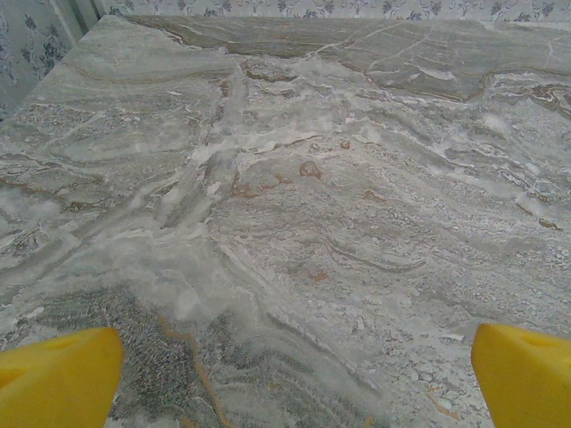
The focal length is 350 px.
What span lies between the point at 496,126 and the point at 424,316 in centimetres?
16.2

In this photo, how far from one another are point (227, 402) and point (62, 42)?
1.401ft

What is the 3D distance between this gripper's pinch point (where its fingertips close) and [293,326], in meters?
0.070

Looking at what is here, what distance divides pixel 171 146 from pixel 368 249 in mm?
150

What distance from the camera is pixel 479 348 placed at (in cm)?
9.0

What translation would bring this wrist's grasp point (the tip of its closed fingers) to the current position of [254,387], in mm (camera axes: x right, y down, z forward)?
(-16, 37, 53)

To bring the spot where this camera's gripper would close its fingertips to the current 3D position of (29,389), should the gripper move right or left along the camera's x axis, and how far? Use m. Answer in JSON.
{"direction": "left", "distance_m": 0.049}

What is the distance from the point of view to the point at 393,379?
0.146 m

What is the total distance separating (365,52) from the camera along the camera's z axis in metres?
0.314

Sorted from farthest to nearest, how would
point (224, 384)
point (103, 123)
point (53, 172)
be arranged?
point (103, 123), point (53, 172), point (224, 384)

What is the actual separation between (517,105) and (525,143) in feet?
0.143

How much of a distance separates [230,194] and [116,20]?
0.953 ft

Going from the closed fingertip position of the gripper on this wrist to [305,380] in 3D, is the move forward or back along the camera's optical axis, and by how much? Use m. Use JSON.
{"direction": "forward", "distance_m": 0.054}

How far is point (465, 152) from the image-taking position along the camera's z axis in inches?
9.08

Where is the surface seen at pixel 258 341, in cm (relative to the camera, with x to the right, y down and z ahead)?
(-1.4, 5.7, 15.7)

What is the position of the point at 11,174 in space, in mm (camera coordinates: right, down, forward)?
(-183, -26, 228)

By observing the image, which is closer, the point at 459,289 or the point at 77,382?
the point at 77,382

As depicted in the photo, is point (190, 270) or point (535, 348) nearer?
point (535, 348)

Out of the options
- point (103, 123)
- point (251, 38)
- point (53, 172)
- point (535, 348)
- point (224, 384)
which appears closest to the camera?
point (535, 348)

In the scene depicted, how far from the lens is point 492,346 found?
0.275 feet

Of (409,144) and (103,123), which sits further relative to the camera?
(103,123)

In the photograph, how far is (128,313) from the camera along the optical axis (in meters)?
0.167

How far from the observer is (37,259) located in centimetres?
18.7

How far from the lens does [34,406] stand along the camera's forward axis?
64mm

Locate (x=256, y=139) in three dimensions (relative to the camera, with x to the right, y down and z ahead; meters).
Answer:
(-0.023, -0.052, 0.243)

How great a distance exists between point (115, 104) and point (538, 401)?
0.993 ft

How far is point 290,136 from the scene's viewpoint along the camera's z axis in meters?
0.244
